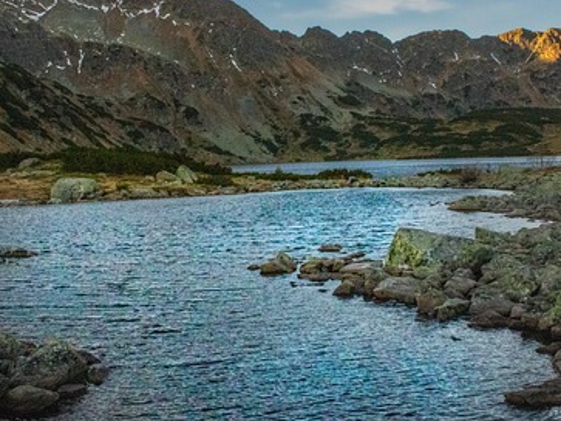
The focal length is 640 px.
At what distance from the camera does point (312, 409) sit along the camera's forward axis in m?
19.1

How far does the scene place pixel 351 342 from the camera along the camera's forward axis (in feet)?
84.0

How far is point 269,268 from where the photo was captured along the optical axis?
4030cm

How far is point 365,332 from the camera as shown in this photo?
88.8ft

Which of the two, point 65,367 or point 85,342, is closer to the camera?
point 65,367

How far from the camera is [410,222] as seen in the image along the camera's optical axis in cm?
6554

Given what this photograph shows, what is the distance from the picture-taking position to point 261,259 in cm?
4567

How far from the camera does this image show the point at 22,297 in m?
34.7

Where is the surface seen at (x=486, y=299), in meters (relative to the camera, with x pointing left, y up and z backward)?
(-9.68, -4.17, -29.76)

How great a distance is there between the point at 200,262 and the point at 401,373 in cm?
2480

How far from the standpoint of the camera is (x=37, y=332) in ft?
91.8

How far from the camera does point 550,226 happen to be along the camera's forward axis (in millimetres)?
43444

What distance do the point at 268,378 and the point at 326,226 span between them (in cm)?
4366

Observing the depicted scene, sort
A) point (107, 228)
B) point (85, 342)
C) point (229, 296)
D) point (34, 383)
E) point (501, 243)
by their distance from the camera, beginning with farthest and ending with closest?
point (107, 228), point (501, 243), point (229, 296), point (85, 342), point (34, 383)

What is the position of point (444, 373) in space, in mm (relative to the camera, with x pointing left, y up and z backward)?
(-5573, -5515, -21701)

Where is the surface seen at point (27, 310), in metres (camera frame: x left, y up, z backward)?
(12.31, -4.82, -31.96)

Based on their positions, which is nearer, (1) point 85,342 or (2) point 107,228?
(1) point 85,342

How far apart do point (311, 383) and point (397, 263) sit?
17515 mm

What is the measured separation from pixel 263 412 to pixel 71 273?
1026 inches

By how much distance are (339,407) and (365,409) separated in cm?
78

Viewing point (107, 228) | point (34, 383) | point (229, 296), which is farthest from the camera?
point (107, 228)

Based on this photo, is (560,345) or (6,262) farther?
(6,262)

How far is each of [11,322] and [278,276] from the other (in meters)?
15.7
